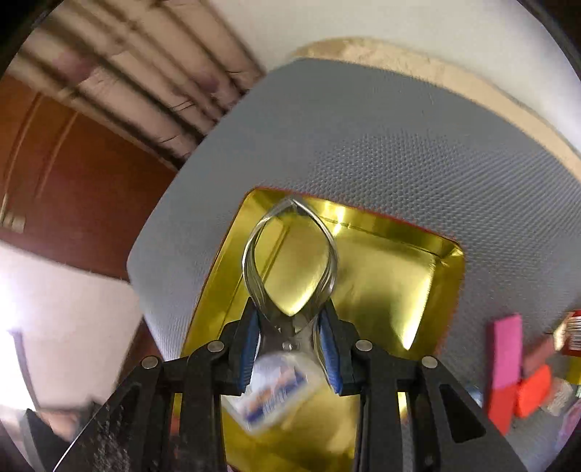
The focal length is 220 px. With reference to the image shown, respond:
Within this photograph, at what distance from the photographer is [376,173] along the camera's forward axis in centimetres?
16.6

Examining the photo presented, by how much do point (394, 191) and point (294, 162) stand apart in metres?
0.098

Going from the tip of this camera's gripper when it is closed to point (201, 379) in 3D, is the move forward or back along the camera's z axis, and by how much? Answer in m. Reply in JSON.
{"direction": "back", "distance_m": 0.073}

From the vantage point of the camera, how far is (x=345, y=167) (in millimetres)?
179

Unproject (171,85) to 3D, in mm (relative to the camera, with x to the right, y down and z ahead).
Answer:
(-314, -436, 417)

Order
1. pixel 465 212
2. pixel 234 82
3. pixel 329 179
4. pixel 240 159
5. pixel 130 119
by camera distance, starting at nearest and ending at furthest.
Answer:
pixel 465 212, pixel 329 179, pixel 240 159, pixel 130 119, pixel 234 82

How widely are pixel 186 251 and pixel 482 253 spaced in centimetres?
28.1

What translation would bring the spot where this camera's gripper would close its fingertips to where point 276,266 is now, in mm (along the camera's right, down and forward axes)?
(-12, -21, 60)

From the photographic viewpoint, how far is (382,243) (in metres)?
0.154

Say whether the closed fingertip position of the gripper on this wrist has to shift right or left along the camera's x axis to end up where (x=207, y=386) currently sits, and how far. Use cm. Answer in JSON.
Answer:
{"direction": "left", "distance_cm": 2.5}

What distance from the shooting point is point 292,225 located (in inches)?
7.59

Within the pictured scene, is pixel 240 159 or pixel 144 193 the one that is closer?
pixel 240 159

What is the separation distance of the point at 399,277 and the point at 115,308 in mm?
1253

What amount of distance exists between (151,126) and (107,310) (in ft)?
3.084

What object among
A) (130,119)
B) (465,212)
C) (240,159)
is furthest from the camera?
(130,119)

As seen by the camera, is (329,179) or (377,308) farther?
(329,179)

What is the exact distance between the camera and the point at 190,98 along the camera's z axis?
0.478 metres

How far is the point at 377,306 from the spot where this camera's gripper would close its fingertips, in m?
0.063

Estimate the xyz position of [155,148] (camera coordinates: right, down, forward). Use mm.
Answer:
(-393, -296, 527)

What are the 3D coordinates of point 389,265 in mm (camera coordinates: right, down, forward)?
(72, 12, 149)

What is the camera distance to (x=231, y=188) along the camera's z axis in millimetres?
231

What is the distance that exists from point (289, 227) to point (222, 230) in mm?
73

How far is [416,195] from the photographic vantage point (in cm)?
14.7

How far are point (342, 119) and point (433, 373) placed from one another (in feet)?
0.737

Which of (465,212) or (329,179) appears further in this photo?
(329,179)

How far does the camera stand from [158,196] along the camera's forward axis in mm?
717

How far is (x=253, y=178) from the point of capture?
22.1 centimetres
